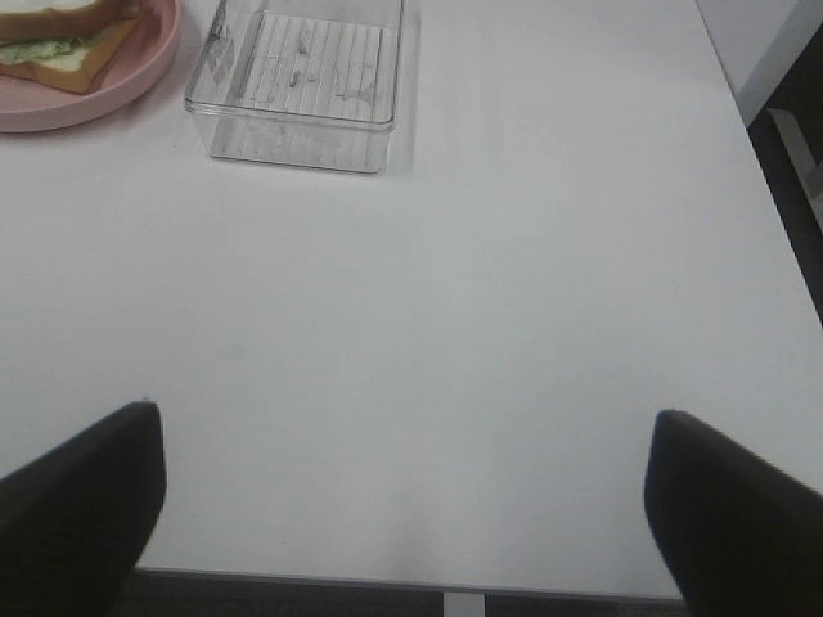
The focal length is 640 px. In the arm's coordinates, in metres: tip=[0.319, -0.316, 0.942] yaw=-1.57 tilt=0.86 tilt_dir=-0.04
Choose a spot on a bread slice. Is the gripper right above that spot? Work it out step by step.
Bread slice: at (72, 71)
Spot straight below the gripper: (377, 565)
Error right in the picture ≈ -0.211 m
Error up in the picture ≈ 0.306 m
Picture right, in the arm's axes = (cos(yaw), sin(yaw)) = (cos(-1.57), sin(-1.57)) = (0.001, -1.000)
Picture up, in the arm's axes = (-sin(yaw), cos(yaw)) = (1.000, 0.001)
Move = error right · picture right + error up · picture up = -0.211 · (0.001, -1.000) + 0.306 · (1.000, 0.001) = (0.306, 0.211) m
New position = tip + move = (0.319, -0.316) + (0.306, 0.211) = (0.625, -0.105) m
Distance to move = √(0.306² + 0.211²) = 0.372 m
Lined up (within 0.02 m)? 0.372 ≥ 0.02, so no
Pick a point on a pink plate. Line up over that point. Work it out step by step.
Pink plate: at (32, 106)
Spot straight below the gripper: (377, 565)
Error right in the picture ≈ -0.239 m
Error up in the picture ≈ 0.289 m
Picture right, in the arm's axes = (cos(yaw), sin(yaw)) = (cos(-1.57), sin(-1.57)) = (0.001, -1.000)
Picture up, in the arm's axes = (-sin(yaw), cos(yaw)) = (1.000, 0.001)
Move = error right · picture right + error up · picture up = -0.239 · (0.001, -1.000) + 0.289 · (1.000, 0.001) = (0.289, 0.239) m
New position = tip + move = (0.319, -0.316) + (0.289, 0.239) = (0.608, -0.077) m
Distance to move = √(0.289² + 0.239²) = 0.375 m
Already lined up (within 0.02 m)? 0.375 ≥ 0.02, so no
